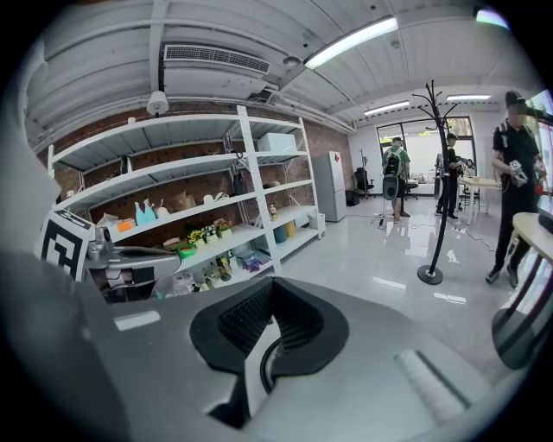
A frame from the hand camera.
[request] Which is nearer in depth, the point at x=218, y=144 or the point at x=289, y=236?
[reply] The point at x=218, y=144
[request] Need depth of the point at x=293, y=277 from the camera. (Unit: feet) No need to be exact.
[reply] 4 feet
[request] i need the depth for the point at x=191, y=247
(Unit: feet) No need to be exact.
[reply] 4 feet
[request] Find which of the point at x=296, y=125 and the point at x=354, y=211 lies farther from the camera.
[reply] The point at x=354, y=211
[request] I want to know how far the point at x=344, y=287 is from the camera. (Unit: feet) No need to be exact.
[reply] 3 feet
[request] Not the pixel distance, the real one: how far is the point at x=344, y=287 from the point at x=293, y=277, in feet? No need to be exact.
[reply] 2 feet
